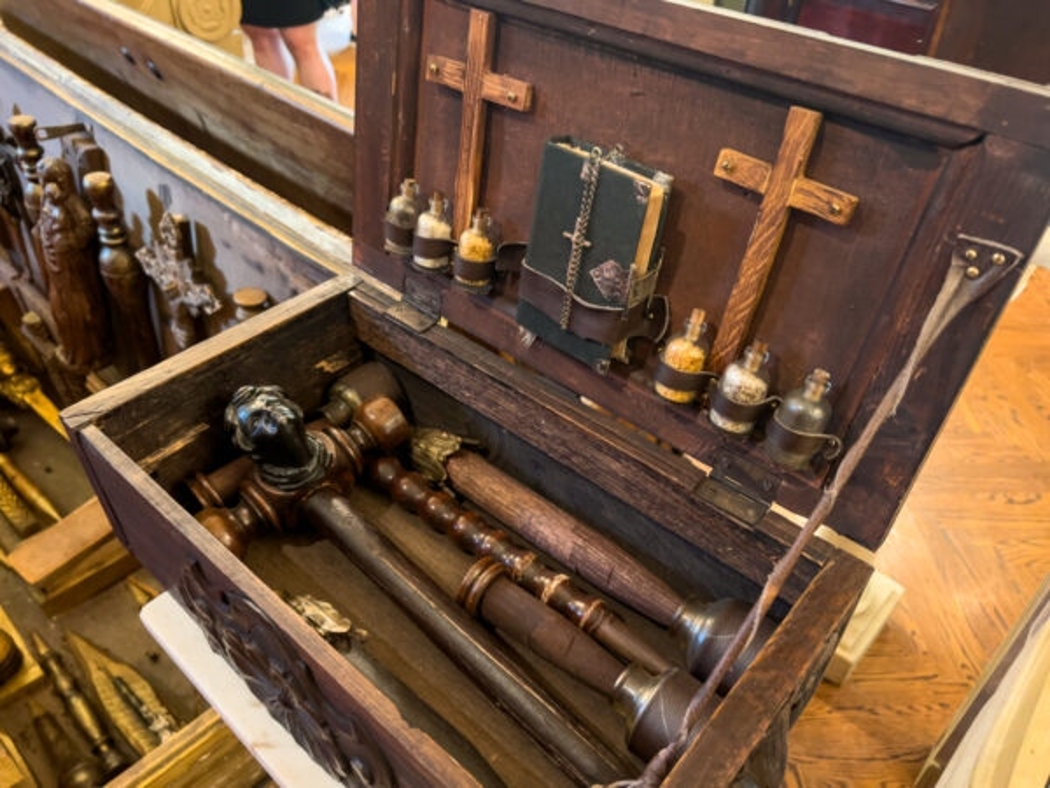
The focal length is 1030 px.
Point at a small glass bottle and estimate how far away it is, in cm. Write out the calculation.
Location: (800, 422)
Edge pixels: (783, 464), (825, 370)
Apparent span = sqrt((825 - 783)^2 + (464 - 370)^2) = 103 px
Real span: about 6.6 cm
Distance = focal length * real span / apparent span = 1030 * 6.6 / 103 = 66.0 cm
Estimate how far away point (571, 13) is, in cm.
65.9
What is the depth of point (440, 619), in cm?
73.7
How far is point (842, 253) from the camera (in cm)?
62.9
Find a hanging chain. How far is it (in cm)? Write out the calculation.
Location: (580, 232)
Edge pixels: (562, 330), (595, 146)
Apparent span = sqrt((595 - 562)^2 + (330 - 146)^2) = 187 px
Real span: about 12.3 cm
Distance = focal length * real span / apparent span = 1030 * 12.3 / 187 = 67.7 cm
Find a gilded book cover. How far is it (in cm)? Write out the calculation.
Location: (592, 251)
Edge pixels: (583, 361), (601, 147)
Apparent span = sqrt((601 - 583)^2 + (361 - 147)^2) = 215 px
Real span: about 14.6 cm
Distance = focal length * real span / apparent span = 1030 * 14.6 / 215 = 69.9 cm
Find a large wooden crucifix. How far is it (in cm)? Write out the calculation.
Location: (770, 219)
Edge pixels: (718, 370), (809, 111)
Apparent span = sqrt((809 - 718)^2 + (370 - 111)^2) = 275 px
Real span: about 16.9 cm
Distance = focal length * real span / apparent span = 1030 * 16.9 / 275 = 63.3 cm
